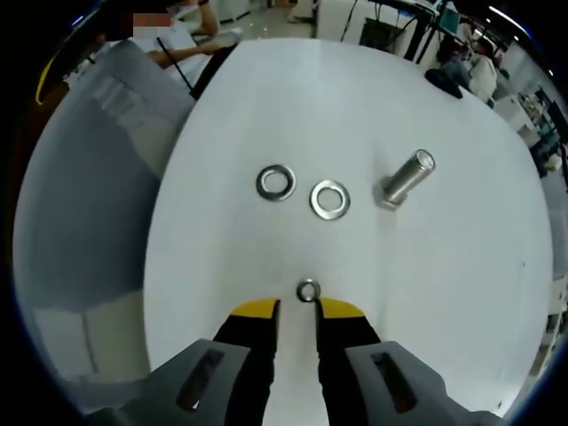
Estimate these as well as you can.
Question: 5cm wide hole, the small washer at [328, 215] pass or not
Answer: yes

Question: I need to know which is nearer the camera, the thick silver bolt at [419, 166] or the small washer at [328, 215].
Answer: the thick silver bolt

